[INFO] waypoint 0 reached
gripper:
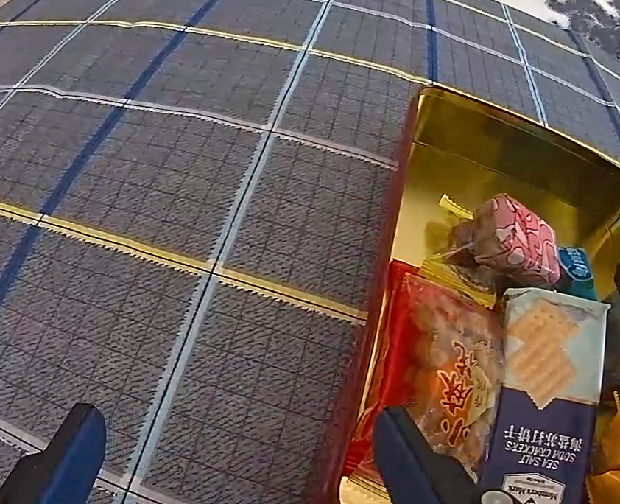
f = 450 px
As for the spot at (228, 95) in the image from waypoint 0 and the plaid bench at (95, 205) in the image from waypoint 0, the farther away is the spot at (228, 95) in the image from waypoint 0.
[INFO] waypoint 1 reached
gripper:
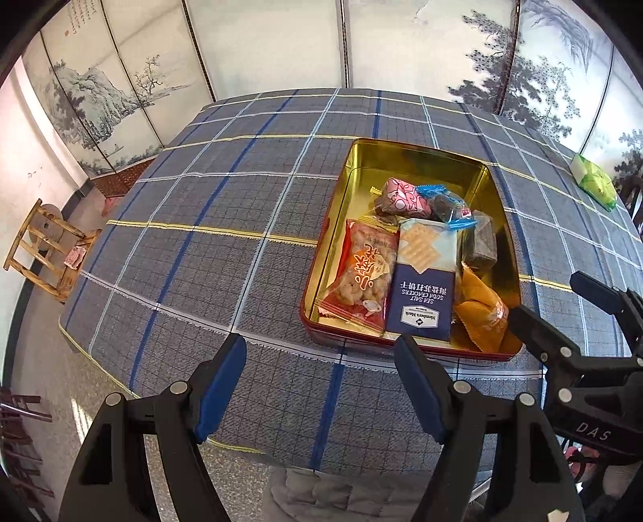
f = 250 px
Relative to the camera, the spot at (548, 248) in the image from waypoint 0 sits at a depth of 0.203 m.
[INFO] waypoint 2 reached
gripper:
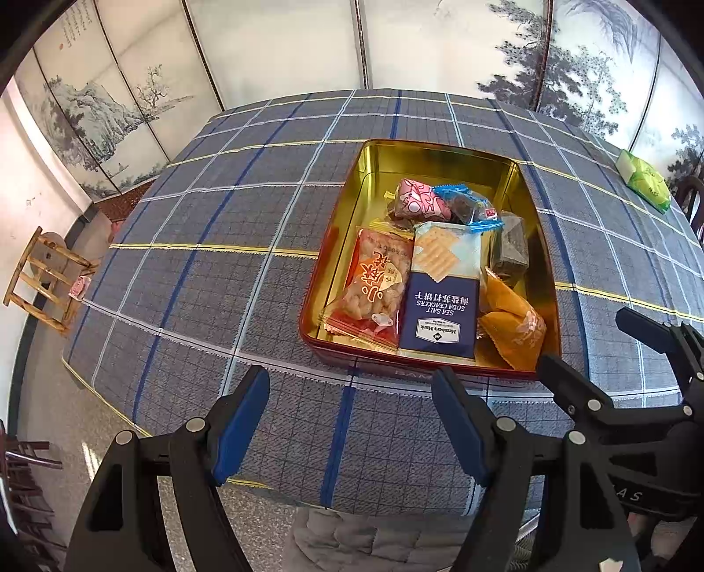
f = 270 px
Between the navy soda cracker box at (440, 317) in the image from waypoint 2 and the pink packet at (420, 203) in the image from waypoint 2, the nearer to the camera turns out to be the navy soda cracker box.
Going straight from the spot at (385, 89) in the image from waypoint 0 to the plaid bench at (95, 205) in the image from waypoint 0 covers 0.221 m.
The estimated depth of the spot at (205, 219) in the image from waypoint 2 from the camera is 0.306 m.
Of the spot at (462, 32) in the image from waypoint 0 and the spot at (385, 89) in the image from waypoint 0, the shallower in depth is the spot at (385, 89) in the image from waypoint 0.
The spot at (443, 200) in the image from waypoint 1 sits 0.206 m from the camera.
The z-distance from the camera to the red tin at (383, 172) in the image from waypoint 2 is 0.297 m.
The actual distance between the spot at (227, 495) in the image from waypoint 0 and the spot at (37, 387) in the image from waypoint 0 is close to 0.098 m.
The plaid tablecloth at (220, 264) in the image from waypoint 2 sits 0.264 m from the camera.
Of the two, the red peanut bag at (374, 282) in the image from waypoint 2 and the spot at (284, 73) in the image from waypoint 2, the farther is the spot at (284, 73) in the image from waypoint 2.
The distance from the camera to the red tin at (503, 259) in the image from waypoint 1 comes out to 0.190 m.
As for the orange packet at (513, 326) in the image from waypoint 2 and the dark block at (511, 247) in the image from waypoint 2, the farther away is the dark block.
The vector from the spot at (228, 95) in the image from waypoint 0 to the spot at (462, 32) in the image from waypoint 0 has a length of 0.273 m.
